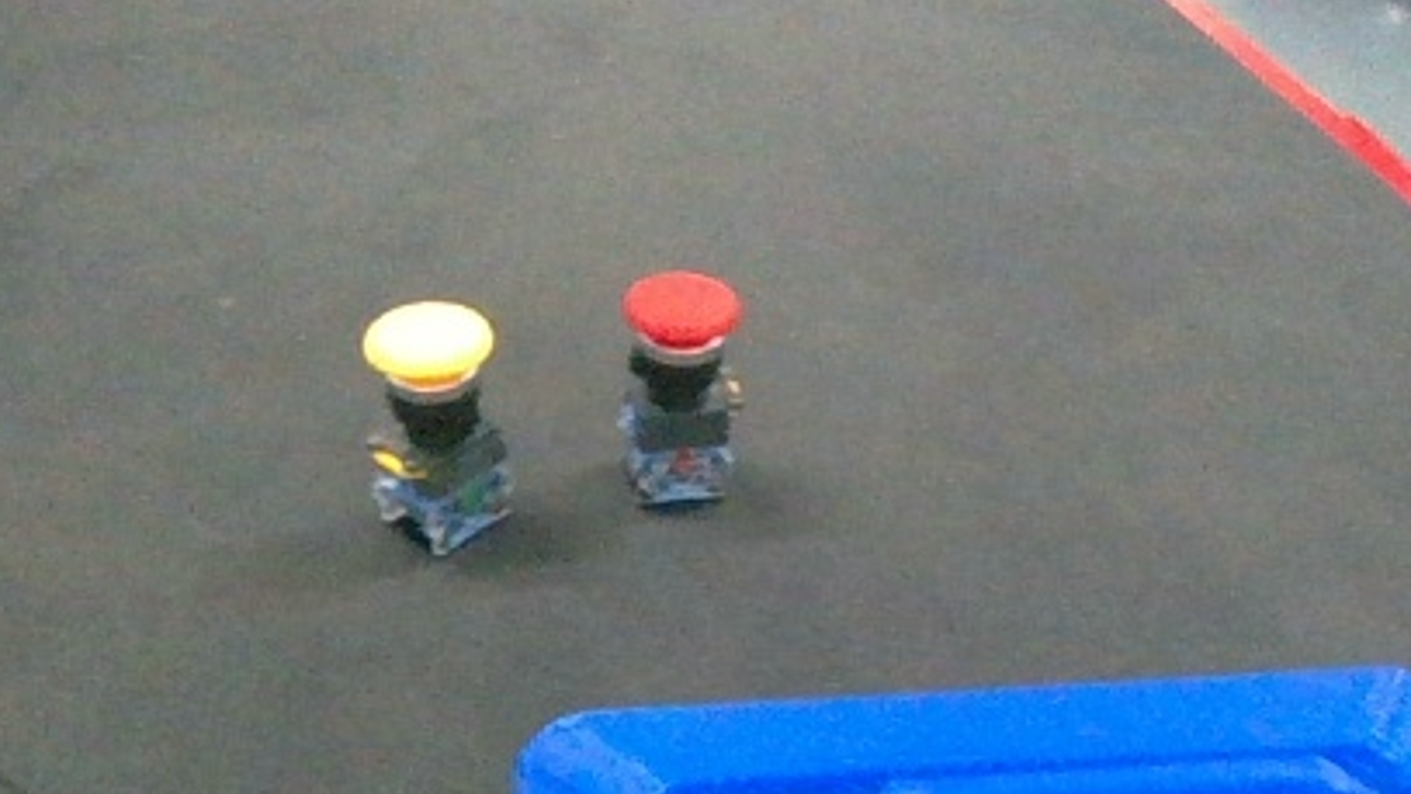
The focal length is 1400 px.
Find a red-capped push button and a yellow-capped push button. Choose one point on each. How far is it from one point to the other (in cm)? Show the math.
Red-capped push button: at (681, 379), depth ≈ 47.0 cm
Yellow-capped push button: at (435, 421), depth ≈ 44.2 cm
Gap across the image ≈ 7.7 cm
Depth gap = 47.0 - 44.2 = 2.8 cm
Total distance = √(gap across the image² + depth gap²) = √(7.7² + 2.8²) = 8.2 cm
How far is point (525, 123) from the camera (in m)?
0.767
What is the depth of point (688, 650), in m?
0.445
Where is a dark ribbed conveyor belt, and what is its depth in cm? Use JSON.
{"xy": [1128, 265], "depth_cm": 69.5}
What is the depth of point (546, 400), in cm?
54.8
